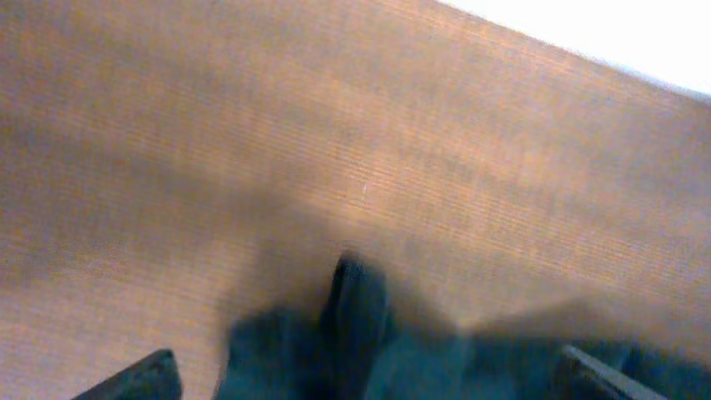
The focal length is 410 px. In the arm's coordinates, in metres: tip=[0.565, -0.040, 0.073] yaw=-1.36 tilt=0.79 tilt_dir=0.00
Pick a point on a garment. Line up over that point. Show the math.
Garment: at (344, 381)
Going straight down, the gripper lands at: (325, 363)
Error right in the image ≈ 0.009 m
Error up in the image ≈ -0.007 m
Image right, in the arm's axes = (cos(yaw), sin(yaw)) = (cos(-1.36), sin(-1.36)) = (0.209, -0.978)
Image up, in the arm's axes = (-sin(yaw), cos(yaw)) = (0.978, 0.209)
Move = error right × image right + error up × image up = 0.009 × (0.209, -0.978) + (-0.007) × (0.978, 0.209) = (-0.005, -0.010) m
Goal = tip + move = (0.565, -0.040) + (-0.005, -0.010) = (0.560, -0.050) m
Length of the move = √((-0.005)² + (-0.010)²) = 0.011 m
Lined up before moving (within 0.02 m)? 0.011 < 0.02, so yes
